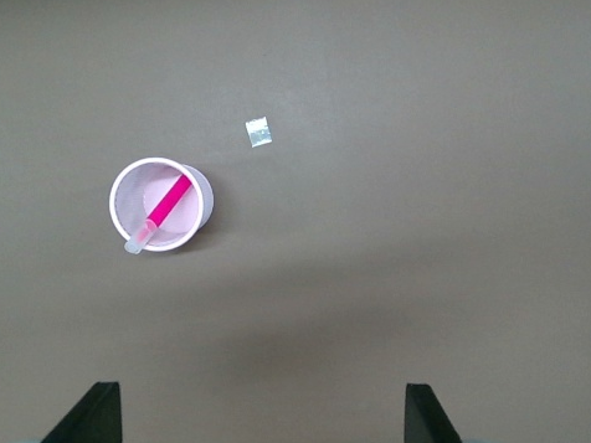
the cup at <124, 189>–the spot at <486, 200> distance - 40 cm.
foreground pick, the spot at <4, 243> vs the cup at <124, 189> - The cup at <124, 189>.
the marker at <166, 204> depth from viewpoint - 49 cm.
the spot at <451, 50> distance to camera - 54 cm.
